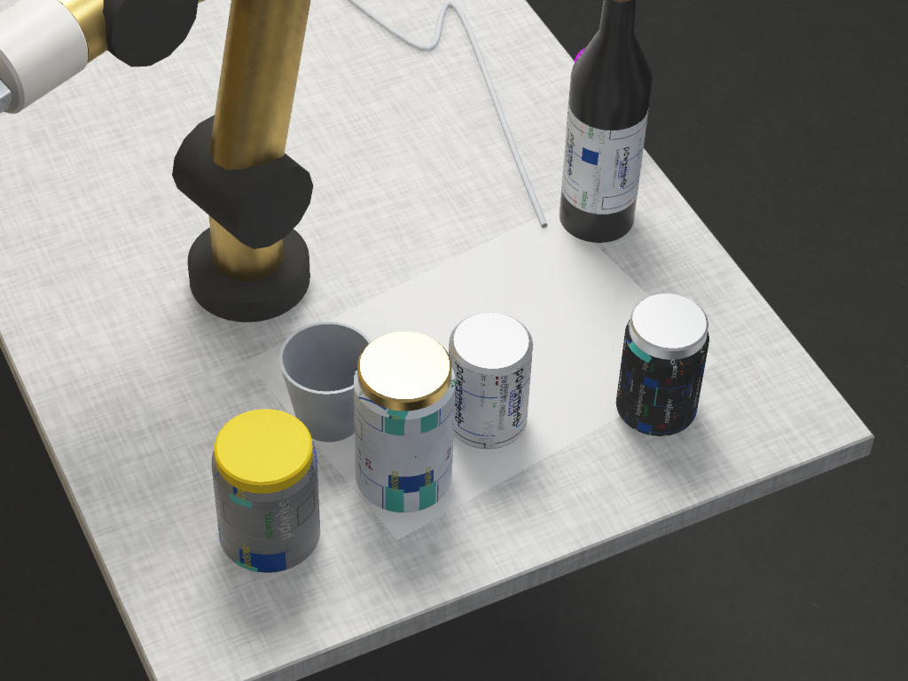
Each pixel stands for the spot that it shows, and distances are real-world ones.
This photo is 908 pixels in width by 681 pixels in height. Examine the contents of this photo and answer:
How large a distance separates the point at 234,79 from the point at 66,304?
0.316m

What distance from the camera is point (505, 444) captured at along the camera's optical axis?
1810 millimetres

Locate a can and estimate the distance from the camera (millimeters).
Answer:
(490, 379), 1736 millimeters

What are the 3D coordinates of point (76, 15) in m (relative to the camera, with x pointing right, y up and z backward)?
(-0.302, 0.260, -1.599)

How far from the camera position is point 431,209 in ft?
6.625

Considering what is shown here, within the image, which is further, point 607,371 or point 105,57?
point 105,57

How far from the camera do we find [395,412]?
1.660 metres

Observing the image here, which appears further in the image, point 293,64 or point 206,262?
point 206,262

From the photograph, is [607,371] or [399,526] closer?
[399,526]

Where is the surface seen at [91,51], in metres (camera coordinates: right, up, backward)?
(-0.294, 0.234, -1.619)

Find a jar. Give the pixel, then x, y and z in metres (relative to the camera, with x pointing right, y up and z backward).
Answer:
(266,490), at (-0.153, -0.123, -1.630)

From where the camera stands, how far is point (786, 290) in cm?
298.0

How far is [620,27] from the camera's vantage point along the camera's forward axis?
1.818 metres

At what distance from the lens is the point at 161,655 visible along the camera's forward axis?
1.658 meters

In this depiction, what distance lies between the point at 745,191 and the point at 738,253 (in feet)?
0.454

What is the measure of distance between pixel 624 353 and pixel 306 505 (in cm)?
32.4

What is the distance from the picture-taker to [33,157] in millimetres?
2057

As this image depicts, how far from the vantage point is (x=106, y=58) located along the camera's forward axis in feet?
7.100

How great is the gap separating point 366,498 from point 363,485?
0.049ft
